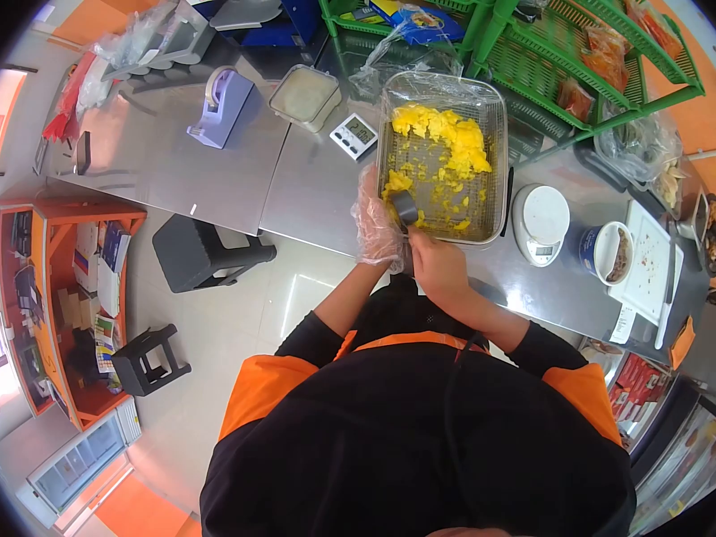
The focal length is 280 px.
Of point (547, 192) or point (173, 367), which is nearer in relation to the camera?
point (547, 192)

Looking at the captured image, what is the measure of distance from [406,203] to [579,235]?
386 millimetres

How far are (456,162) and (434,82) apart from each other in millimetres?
148

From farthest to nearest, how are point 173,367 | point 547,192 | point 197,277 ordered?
point 173,367 > point 197,277 > point 547,192

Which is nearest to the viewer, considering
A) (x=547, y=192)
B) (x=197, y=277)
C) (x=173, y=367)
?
(x=547, y=192)

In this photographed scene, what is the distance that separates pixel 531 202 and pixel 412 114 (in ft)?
0.842

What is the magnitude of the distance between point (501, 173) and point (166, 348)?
76.95 inches

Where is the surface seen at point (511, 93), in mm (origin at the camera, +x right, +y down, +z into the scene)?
(312, -370, 425)

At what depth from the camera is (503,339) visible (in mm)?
317

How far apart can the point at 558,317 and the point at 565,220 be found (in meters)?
0.210

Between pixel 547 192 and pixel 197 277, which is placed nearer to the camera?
pixel 547 192

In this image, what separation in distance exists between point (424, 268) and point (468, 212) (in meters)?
0.180

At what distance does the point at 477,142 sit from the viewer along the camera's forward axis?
405 millimetres

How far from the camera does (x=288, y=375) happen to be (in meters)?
0.315

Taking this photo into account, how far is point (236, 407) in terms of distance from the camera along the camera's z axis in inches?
10.85

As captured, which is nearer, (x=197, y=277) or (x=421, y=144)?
(x=421, y=144)

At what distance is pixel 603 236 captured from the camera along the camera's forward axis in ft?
1.262

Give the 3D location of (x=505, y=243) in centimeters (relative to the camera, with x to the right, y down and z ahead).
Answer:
(27.1, -4.8, 46.0)

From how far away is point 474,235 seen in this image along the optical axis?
44.8 cm

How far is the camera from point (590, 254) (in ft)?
1.289

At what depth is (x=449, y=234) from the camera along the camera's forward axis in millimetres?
451

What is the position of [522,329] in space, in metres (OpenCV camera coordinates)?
(0.218, 0.080, 0.314)

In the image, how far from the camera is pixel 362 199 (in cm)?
39.2
